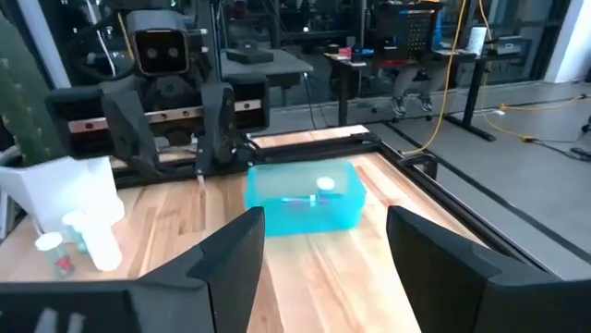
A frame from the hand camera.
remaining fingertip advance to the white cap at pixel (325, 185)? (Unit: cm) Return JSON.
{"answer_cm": 34.0}

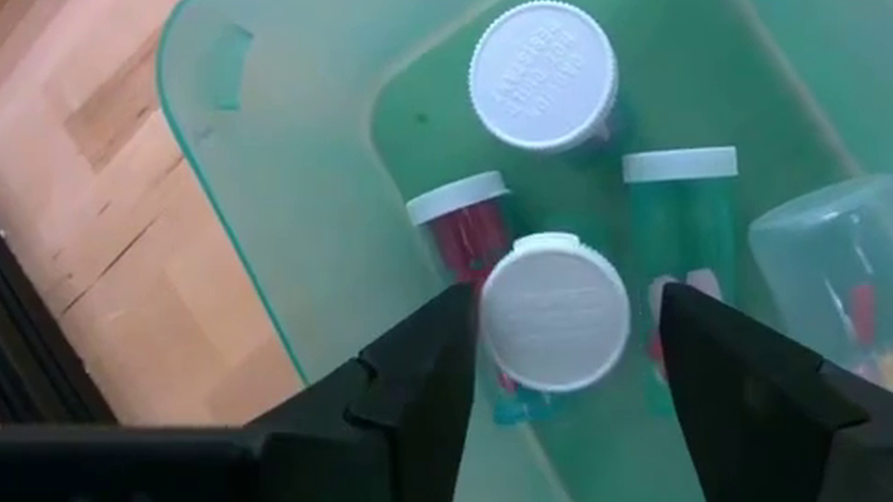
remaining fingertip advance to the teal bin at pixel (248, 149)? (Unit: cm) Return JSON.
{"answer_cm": 10.1}

